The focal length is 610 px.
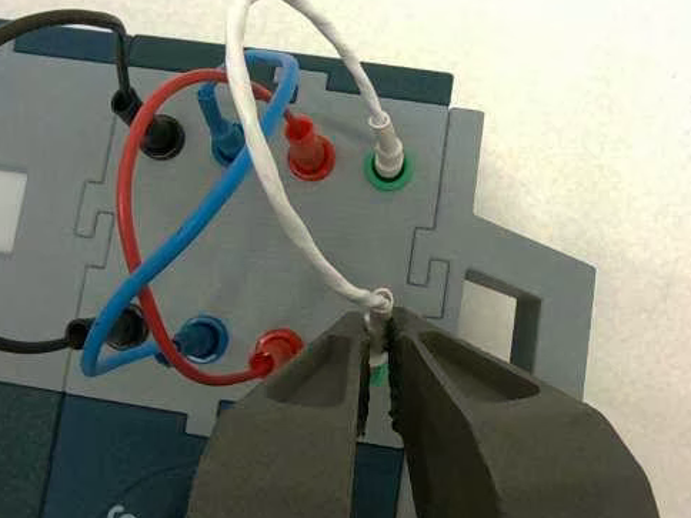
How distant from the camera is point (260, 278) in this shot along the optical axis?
176mm

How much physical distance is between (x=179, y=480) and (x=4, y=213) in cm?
9.5

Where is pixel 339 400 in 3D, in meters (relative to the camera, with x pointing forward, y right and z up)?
(0.091, -0.001, -0.021)

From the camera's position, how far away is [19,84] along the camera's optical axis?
0.182 metres

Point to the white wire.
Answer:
[269, 174]

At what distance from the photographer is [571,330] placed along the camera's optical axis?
0.171 metres

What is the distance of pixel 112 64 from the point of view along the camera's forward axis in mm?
181

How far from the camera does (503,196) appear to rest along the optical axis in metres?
0.260

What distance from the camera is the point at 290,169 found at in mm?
176

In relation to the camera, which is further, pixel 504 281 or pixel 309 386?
pixel 504 281

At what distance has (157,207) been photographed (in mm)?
178

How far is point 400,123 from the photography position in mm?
177

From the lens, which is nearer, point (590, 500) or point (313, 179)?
point (590, 500)

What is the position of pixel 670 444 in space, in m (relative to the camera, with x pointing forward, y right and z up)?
(0.251, 0.132, -0.076)

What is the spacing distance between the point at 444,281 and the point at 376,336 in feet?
0.144

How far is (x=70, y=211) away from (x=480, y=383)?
0.448 feet

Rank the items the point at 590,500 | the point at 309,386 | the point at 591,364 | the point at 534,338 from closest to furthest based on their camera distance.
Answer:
the point at 590,500 < the point at 309,386 < the point at 534,338 < the point at 591,364

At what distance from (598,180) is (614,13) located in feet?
0.244
